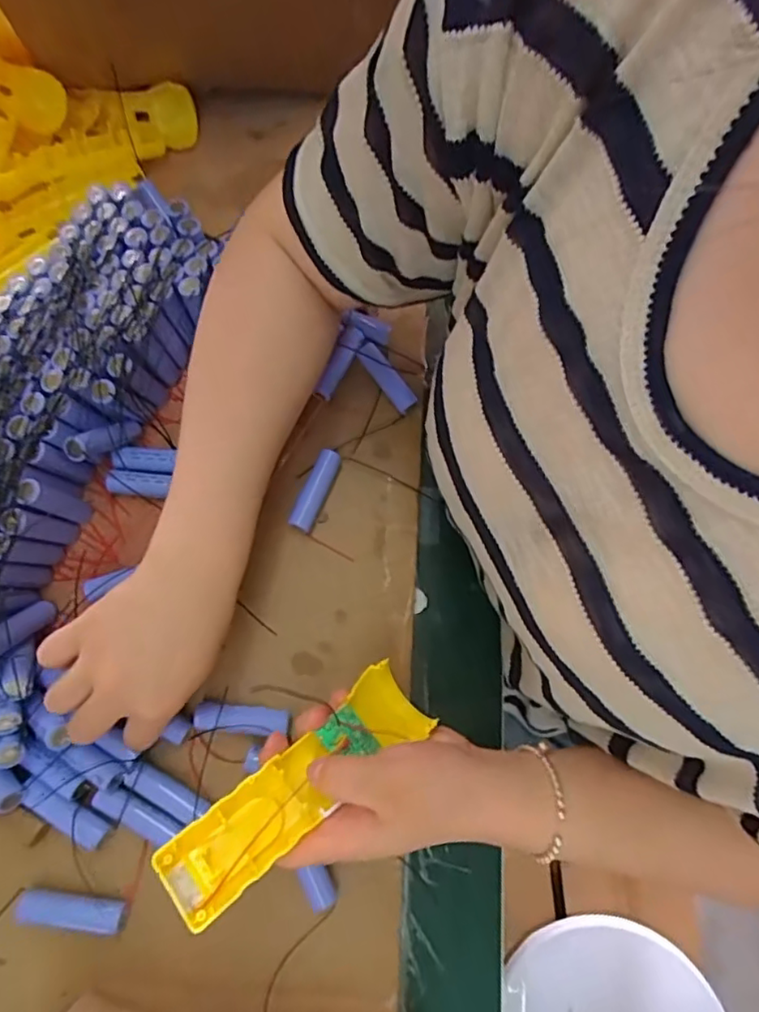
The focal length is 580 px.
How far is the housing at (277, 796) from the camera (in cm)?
32.4
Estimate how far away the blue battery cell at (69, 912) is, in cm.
37.7
